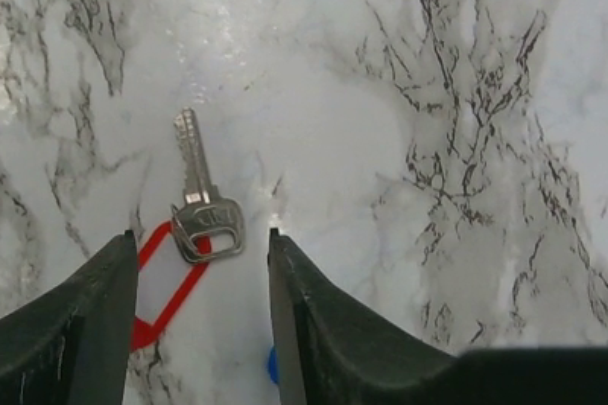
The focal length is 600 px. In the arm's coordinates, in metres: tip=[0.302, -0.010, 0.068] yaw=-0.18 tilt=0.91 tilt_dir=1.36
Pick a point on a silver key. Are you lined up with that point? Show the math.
Silver key: pixel (207, 213)
Where the gripper would land if lowered straight down: (201, 236)
Gap right in the picture ≈ 0.002 m
Gap up in the picture ≈ 0.007 m
Picture right, in the arm's axes = (cos(yaw), sin(yaw)) = (cos(-0.18), sin(-0.18)) = (0.984, -0.179)
Picture up, in the arm's axes = (-sin(yaw), cos(yaw)) = (0.179, 0.984)
Move = gap right × picture right + gap up × picture up = 0.002 × (0.984, -0.179) + 0.007 × (0.179, 0.984) = (0.003, 0.007) m
Target = tip + move = (0.302, -0.010) + (0.003, 0.007) = (0.305, -0.003) m
Length of the move = √(0.003² + 0.007²) = 0.008 m
Lined up (within 0.02 m)? 0.008 < 0.02, so yes
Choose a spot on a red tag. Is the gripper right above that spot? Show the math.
Red tag: pixel (146, 332)
Where the gripper would land if lowered straight down: (201, 236)
Gap right in the picture ≈ -0.019 m
Gap up in the picture ≈ -0.033 m
Picture right, in the arm's axes = (cos(yaw), sin(yaw)) = (cos(-0.18), sin(-0.18)) = (0.984, -0.179)
Picture up, in the arm's axes = (-sin(yaw), cos(yaw)) = (0.179, 0.984)
Move = gap right × picture right + gap up × picture up = -0.019 × (0.984, -0.179) + (-0.033) × (0.179, 0.984) = (-0.025, -0.029) m
Target = tip + move = (0.302, -0.010) + (-0.025, -0.029) = (0.277, -0.039) m
Length of the move = √((-0.025)² + (-0.029)²) = 0.038 m
Lined up (within 0.02 m)? 0.038 ≥ 0.02, so no
